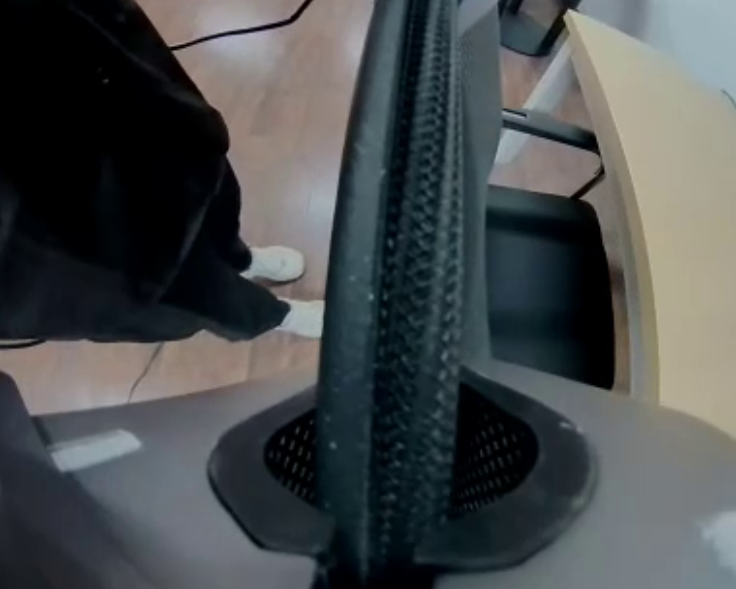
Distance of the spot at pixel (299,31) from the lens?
1129 mm

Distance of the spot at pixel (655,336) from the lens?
261 mm

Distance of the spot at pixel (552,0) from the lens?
1237 mm

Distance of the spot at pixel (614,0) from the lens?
810 mm

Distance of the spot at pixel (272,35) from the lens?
1121 mm

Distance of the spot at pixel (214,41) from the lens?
1113 mm

